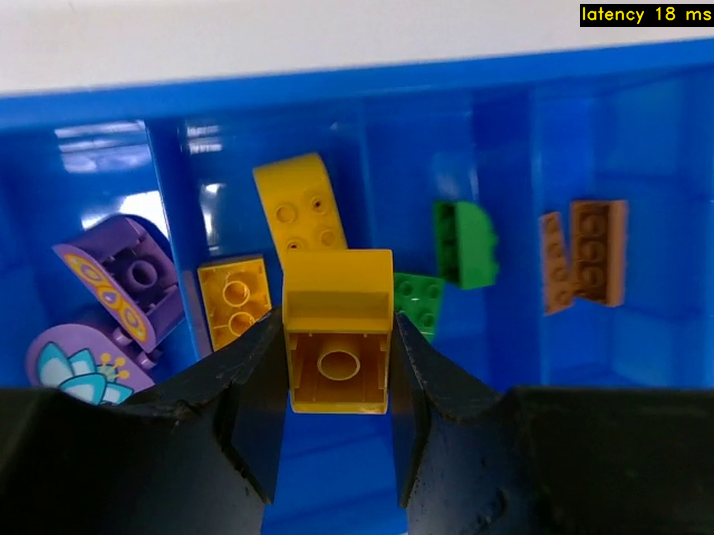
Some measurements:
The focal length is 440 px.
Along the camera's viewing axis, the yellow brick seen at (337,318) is 13.1 cm out.
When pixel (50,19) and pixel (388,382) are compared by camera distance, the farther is pixel (50,19).
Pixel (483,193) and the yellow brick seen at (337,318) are 15.4 cm apart.
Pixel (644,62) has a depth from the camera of 17.7 cm.
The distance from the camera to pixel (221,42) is 21.6 cm.
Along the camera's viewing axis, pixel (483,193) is 25.0 cm out.
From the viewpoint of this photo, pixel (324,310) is 13.1 cm away.
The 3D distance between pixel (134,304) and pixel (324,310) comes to 10.8 cm.
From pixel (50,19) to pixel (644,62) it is 26.0 cm.
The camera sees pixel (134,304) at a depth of 19.3 cm.
